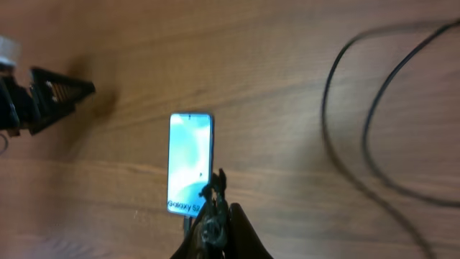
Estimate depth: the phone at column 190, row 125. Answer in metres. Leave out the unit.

0.360

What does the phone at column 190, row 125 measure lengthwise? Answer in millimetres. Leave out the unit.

158

